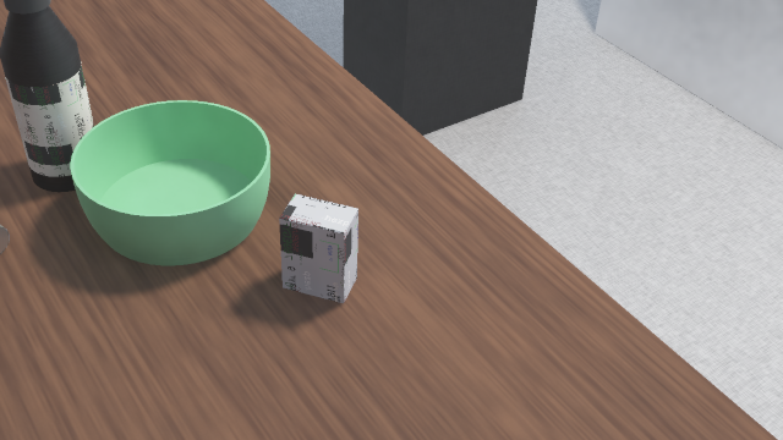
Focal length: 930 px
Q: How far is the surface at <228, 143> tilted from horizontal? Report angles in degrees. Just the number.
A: 79
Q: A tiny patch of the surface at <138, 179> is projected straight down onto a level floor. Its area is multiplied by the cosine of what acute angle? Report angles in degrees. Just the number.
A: 0
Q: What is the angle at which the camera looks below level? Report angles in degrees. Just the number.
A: 40
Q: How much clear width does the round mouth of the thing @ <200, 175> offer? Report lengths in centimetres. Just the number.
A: 14
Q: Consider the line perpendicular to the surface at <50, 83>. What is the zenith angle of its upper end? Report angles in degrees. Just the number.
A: 90
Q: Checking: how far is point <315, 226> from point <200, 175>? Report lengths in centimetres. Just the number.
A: 17
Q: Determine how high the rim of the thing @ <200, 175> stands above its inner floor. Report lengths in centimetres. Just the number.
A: 5
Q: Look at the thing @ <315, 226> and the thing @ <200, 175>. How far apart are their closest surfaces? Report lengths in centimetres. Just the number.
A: 4
